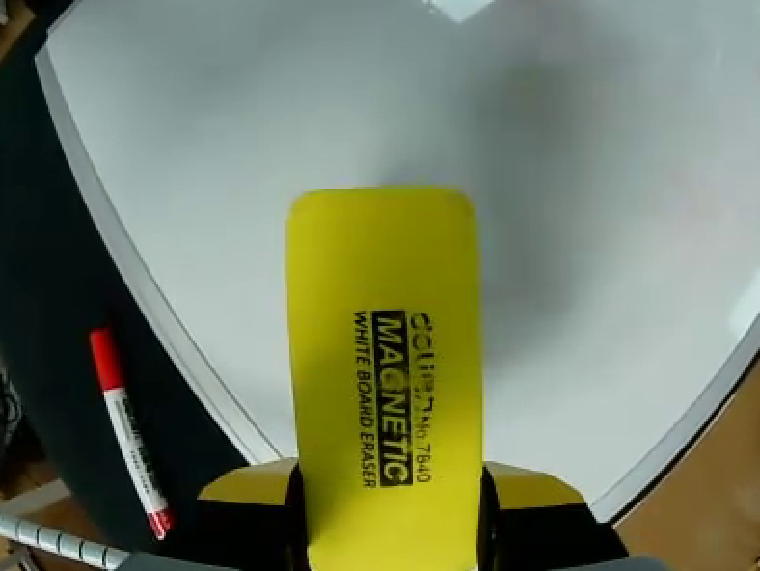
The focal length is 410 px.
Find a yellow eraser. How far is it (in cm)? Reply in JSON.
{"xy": [384, 267], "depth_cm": 9.4}
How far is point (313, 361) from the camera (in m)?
0.090
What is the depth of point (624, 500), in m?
0.181
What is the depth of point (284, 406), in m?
0.194
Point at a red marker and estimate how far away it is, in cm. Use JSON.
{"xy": [153, 498], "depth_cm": 19.1}
